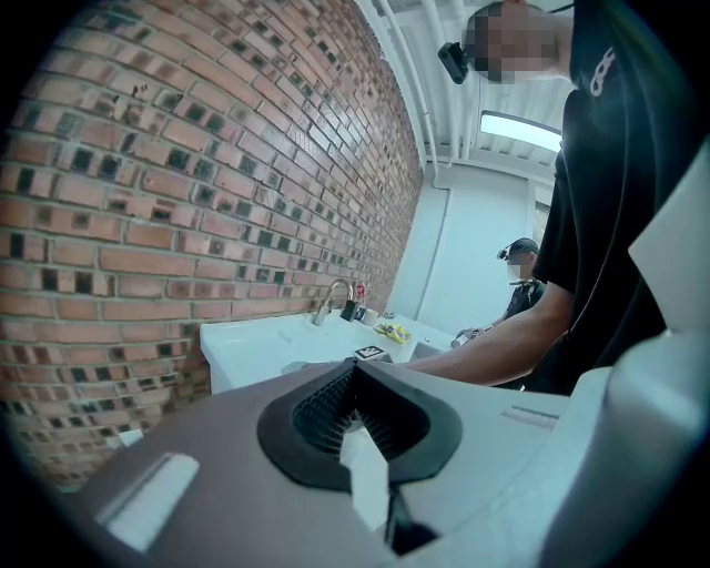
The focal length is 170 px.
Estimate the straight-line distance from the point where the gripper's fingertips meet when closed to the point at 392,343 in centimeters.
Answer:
88.1

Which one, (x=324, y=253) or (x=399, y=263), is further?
(x=399, y=263)

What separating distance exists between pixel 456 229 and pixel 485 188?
65.7 centimetres

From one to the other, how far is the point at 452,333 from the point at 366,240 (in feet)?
4.837

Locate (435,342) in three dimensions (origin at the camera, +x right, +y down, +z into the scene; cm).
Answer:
(61.7, 47.3, 119.0)

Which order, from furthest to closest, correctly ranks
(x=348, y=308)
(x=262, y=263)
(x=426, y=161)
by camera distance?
(x=426, y=161), (x=348, y=308), (x=262, y=263)

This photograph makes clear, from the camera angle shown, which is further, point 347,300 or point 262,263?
point 347,300

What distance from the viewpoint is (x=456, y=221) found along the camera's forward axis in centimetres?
171.8

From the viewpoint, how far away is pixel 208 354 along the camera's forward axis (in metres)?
0.352

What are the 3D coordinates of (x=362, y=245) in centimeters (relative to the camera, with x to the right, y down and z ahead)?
(4.0, -23.3, 106.9)

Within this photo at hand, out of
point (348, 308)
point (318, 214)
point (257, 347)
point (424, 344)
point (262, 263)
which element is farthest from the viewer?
point (424, 344)

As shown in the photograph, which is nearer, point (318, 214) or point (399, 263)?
point (318, 214)

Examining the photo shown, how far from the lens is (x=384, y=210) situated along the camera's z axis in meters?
1.187

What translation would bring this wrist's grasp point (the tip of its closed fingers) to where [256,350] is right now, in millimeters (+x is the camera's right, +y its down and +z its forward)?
(-320, 163, 351)

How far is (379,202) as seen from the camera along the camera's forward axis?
109.1 cm

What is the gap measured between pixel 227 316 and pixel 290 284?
0.870 ft

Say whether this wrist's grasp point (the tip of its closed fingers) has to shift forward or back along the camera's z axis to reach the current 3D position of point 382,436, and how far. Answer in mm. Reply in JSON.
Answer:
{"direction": "back", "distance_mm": 35}

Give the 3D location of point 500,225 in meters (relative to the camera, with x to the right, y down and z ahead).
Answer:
(1.623, -0.627, 1.483)

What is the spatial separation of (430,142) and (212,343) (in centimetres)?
214.6

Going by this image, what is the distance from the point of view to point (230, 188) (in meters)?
0.351

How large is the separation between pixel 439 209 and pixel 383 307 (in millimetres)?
1391

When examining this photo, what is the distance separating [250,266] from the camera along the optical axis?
48.4 cm

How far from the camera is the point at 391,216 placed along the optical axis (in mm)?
1338

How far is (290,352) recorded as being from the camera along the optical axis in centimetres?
53.2

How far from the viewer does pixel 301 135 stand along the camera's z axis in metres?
0.454

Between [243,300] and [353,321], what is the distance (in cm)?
70.0

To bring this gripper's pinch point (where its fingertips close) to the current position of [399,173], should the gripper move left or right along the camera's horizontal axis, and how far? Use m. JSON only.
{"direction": "right", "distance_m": 0.356}
